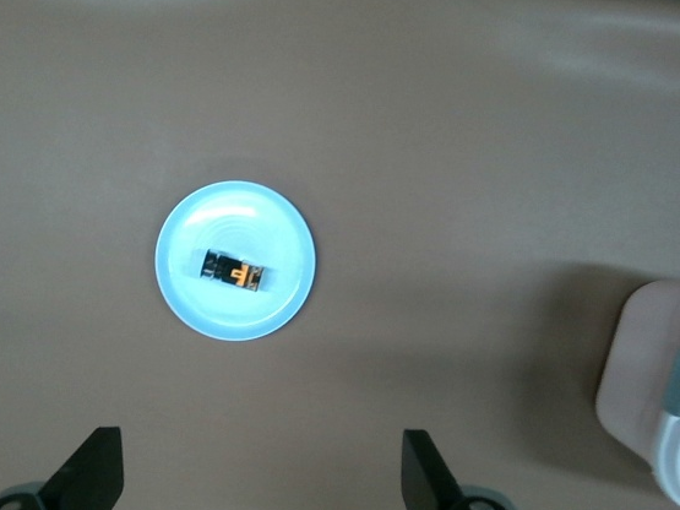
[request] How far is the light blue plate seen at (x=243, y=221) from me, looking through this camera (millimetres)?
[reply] Looks like 562 mm.
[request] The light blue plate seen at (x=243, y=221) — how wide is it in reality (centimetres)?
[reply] I'd say 18.7 cm.
